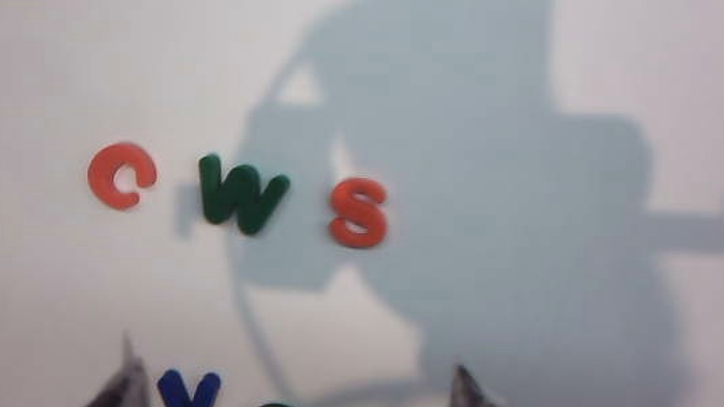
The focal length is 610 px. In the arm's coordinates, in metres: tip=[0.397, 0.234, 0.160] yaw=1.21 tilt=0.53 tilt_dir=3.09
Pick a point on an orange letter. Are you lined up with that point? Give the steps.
Orange letter: pixel (353, 209)
Spot straight below the gripper: (393, 227)
Gap right in the image ≈ -0.013 m
Gap up in the image ≈ 0.007 m
Image right, in the arm's axes = (cos(yaw), sin(yaw)) = (cos(1.21), sin(1.21)) = (0.353, 0.936)
Image up, in the arm's axes = (-sin(yaw), cos(yaw)) = (-0.936, 0.353)
Move = gap right × image right + gap up × image up = -0.013 × (0.353, 0.936) + 0.007 × (-0.936, 0.353) = (-0.011, -0.010) m
New position = tip + move = (0.397, 0.234) + (-0.011, -0.010) = (0.386, 0.224) m
Length of the move = √((-0.011)² + (-0.010)²) = 0.015 m
Lined up (within 0.02 m)? 0.015 < 0.02, so yes
